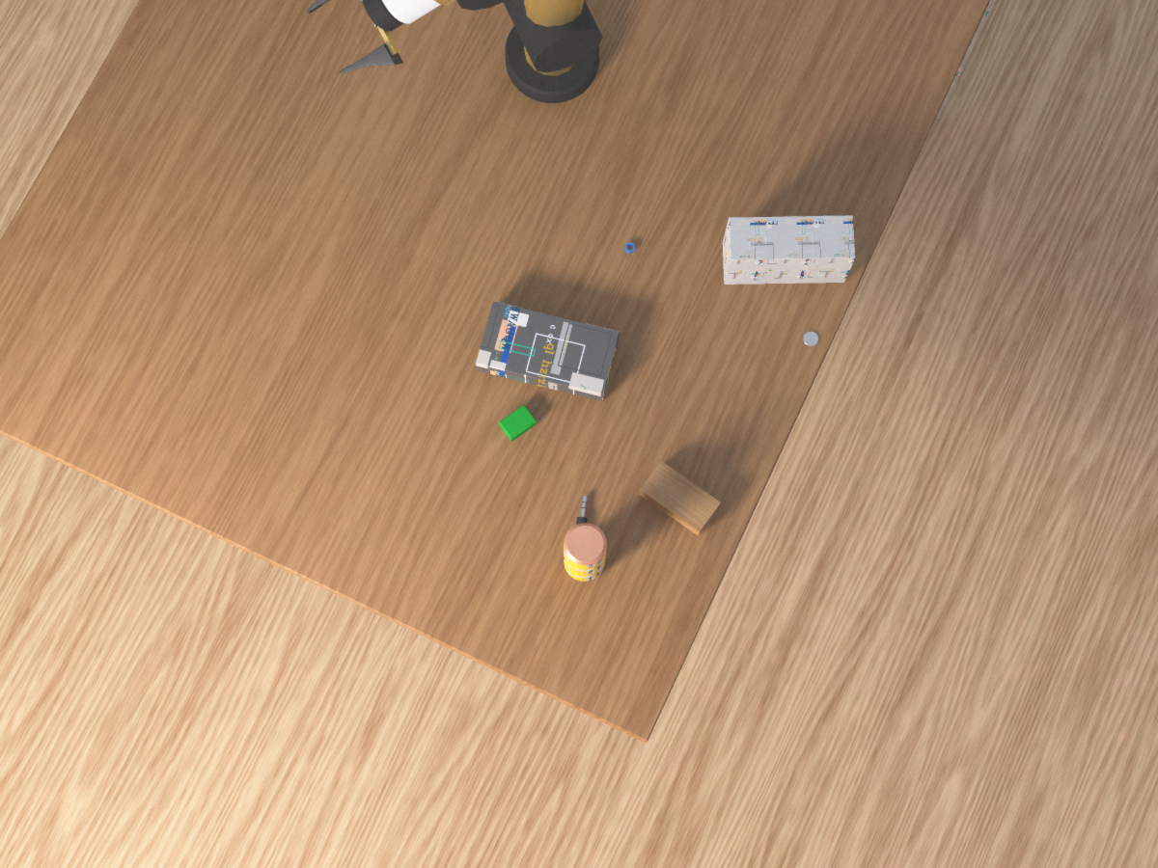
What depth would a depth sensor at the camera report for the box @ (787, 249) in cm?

about 244 cm

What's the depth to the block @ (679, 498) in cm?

about 244 cm

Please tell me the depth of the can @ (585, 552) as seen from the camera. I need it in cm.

about 231 cm

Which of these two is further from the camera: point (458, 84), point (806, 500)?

point (806, 500)

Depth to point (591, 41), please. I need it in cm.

about 247 cm

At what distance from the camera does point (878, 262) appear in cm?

about 337 cm

